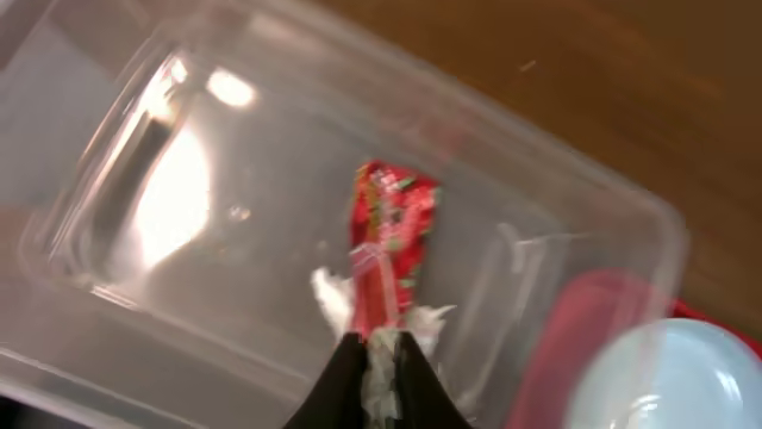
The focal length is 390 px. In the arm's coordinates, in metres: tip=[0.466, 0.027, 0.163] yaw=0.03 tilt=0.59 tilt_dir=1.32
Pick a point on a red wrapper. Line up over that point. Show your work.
Red wrapper: pixel (395, 192)
Spot straight below the gripper: (338, 296)
Gap right in the image: about 0.037 m
Gap up in the image: about 0.066 m
Image right, in the arm's axes = (cos(yaw), sin(yaw)) = (cos(0.03), sin(0.03)) = (1.000, 0.030)
Image up, in the arm's axes = (-sin(yaw), cos(yaw)) = (-0.030, 1.000)
Move = gap right * image right + gap up * image up = 0.037 * (1.000, 0.030) + 0.066 * (-0.030, 1.000) = (0.035, 0.067) m
New position = tip + move = (0.466, 0.027) + (0.035, 0.067) = (0.501, 0.094) m
Length of the move = sqrt(0.035^2 + 0.067^2) = 0.076 m
Lined up before moving (within 0.02 m)? 0.076 >= 0.02, so no
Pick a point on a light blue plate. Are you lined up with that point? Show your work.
Light blue plate: pixel (703, 395)
Spot straight below the gripper: (338, 296)
Gap right in the image: about 0.291 m
Gap up in the image: about -0.084 m
Image right, in the arm's axes = (cos(yaw), sin(yaw)) = (cos(0.03), sin(0.03)) = (1.000, 0.030)
Image up, in the arm's axes = (-sin(yaw), cos(yaw)) = (-0.030, 1.000)
Move = gap right * image right + gap up * image up = 0.291 * (1.000, 0.030) + (-0.084) * (-0.030, 1.000) = (0.294, -0.075) m
New position = tip + move = (0.466, 0.027) + (0.294, -0.075) = (0.760, -0.048) m
Length of the move = sqrt(0.294^2 + (-0.075)^2) = 0.303 m
Lined up (within 0.02 m)? 0.303 >= 0.02, so no
